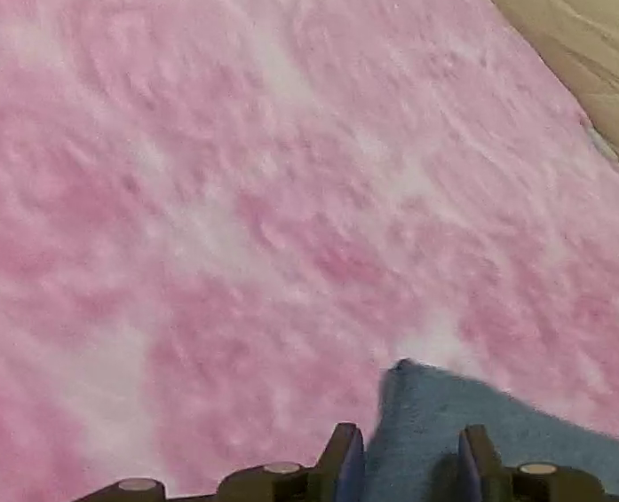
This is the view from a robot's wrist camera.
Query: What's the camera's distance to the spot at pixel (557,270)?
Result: approx. 0.459 meters
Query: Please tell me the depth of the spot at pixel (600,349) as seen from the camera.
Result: approx. 0.431 meters
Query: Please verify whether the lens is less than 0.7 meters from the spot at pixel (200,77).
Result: yep
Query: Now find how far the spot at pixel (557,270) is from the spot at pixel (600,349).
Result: approx. 0.066 meters
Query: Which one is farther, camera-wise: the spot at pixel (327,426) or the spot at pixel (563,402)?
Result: the spot at pixel (563,402)
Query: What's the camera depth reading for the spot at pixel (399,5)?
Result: approx. 0.569 meters
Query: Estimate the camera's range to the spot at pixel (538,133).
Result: approx. 0.587 meters
